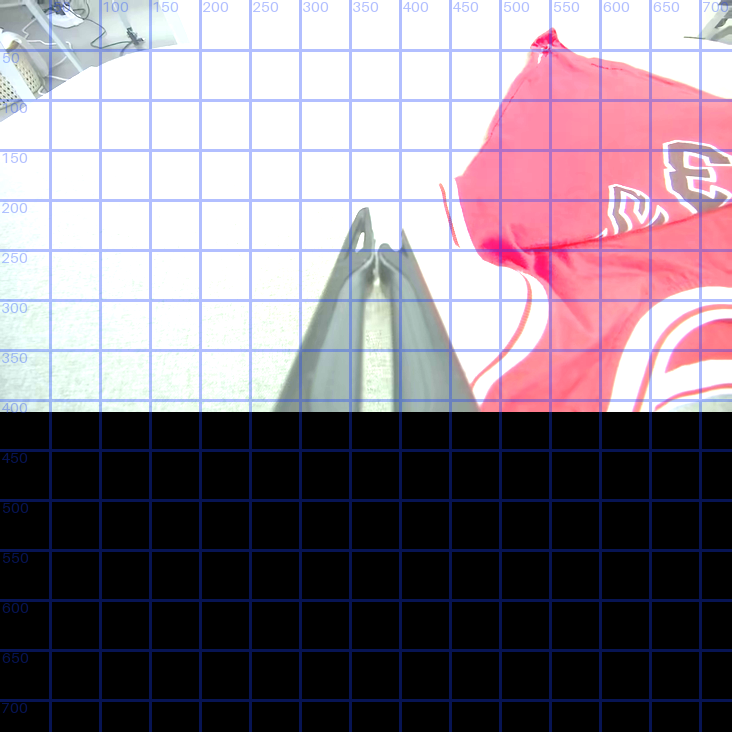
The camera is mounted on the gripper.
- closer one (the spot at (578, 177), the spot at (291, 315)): the spot at (291, 315)
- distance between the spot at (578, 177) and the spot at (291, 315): 22 cm
